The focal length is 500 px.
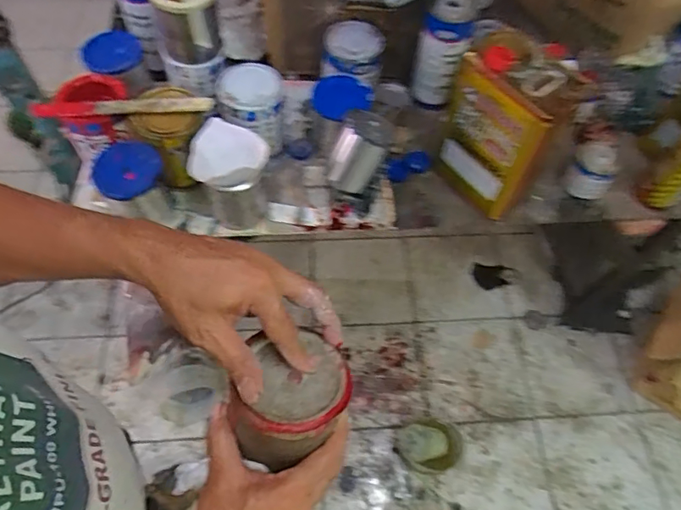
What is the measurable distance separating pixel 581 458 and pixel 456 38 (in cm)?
112.0

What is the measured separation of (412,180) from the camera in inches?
35.81

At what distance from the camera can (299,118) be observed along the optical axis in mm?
958

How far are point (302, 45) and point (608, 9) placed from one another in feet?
1.897

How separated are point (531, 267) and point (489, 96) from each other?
982mm

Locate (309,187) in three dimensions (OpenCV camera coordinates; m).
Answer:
(-0.053, -0.116, 0.874)

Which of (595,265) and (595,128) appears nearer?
(595,128)

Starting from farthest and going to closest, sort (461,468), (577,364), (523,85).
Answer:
(577,364), (461,468), (523,85)

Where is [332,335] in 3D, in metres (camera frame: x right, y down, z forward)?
(-0.007, 0.069, 0.428)

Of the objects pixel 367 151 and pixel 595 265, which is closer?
pixel 367 151

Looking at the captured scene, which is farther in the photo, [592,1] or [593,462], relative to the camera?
[593,462]

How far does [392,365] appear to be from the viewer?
4.665 feet

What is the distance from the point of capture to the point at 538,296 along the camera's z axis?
60.28 inches

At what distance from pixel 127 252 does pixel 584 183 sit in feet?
2.543

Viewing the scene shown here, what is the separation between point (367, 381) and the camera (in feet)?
4.572

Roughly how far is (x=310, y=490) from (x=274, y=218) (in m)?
0.522

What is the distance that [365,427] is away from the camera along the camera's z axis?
4.400 ft

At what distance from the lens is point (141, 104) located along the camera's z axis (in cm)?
75.9

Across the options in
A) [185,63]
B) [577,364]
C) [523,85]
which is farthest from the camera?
[577,364]

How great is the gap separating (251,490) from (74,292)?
4.176ft

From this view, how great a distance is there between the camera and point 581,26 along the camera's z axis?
3.314 feet

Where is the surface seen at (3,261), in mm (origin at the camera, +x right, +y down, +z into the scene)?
(-246, 5, 370)

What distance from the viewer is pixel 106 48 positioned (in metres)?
0.855
